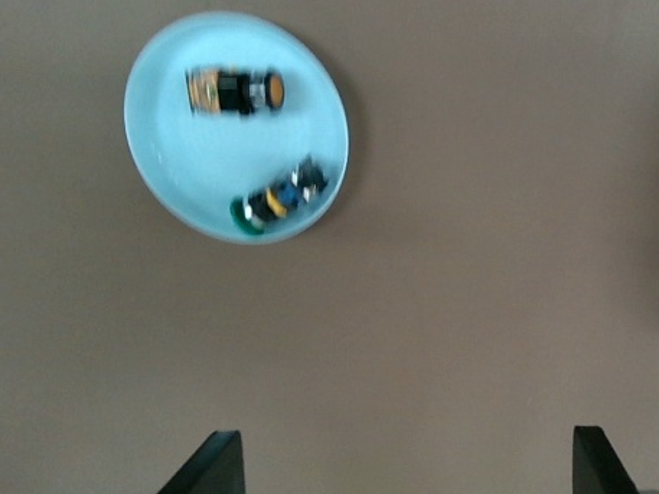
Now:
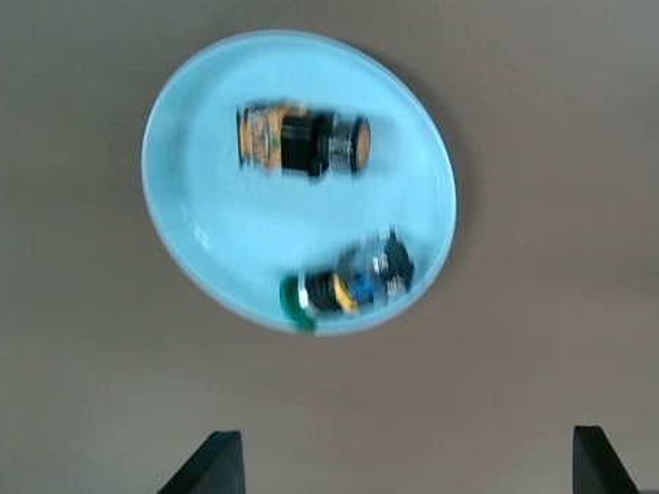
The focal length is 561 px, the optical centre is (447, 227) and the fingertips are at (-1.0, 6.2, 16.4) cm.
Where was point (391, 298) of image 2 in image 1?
[310, 203]
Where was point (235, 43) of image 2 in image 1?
[182, 27]
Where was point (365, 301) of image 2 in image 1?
[290, 206]
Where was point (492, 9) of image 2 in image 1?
out of view
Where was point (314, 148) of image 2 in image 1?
[240, 94]
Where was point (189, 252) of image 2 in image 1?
[163, 188]
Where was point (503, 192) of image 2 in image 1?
[385, 120]
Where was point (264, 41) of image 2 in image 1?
[202, 23]
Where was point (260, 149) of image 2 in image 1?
[204, 99]
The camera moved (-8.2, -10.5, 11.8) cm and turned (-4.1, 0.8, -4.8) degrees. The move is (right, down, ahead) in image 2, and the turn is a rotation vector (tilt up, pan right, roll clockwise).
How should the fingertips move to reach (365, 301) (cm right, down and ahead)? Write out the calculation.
Same point in image 1: (290, 206)
Lens distortion: small
With the camera's turn undone = (290, 206) rotated by (4.1, -0.8, 4.8) degrees = (285, 152)
Parallax in y = 152 − 301 = -149 px
Pixels from centre = 152 − 227 = -75 px
Depth = (focal length × move down − pixels from centre × move ahead) ÷ parallax = (561 × (-10.5) − (-75) × 11.8) ÷ (-149) = (-5890.5 − (-885)) ÷ (-149) = -5005.5 ÷ (-149) = 33.6 cm
Right of the camera = (x − centre x) × depth ÷ focal length = (365 − 447) × 33.6 ÷ 561 = -4.9 cm
Down from the camera = (y − centre y) × depth ÷ focal length = (301 − 227) × 33.6 ÷ 561 = 4.4 cm
Offset = (right, down, depth) − fingertips = (-4.9, 4.4, 33.6) − (-1.0, 6.2, 16.4) = (-3.9, -1.8, 17.2) cm
If I closed now, would that point be between the fingertips? no
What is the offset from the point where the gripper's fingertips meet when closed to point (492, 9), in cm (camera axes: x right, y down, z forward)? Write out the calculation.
Same point in image 1: out of view, so can't triangulate
Depth ≈ 29.2 cm
Right of the camera ≈ 2.4 cm
Down from the camera ≈ -11.5 cm
Offset = (right, down, depth) − fingertips = (2.4, -11.5, 29.2) − (-1.0, 6.2, 16.4) = (3.4, -17.7, 12.8) cm
If I closed now, would that point be between the fingertips? no
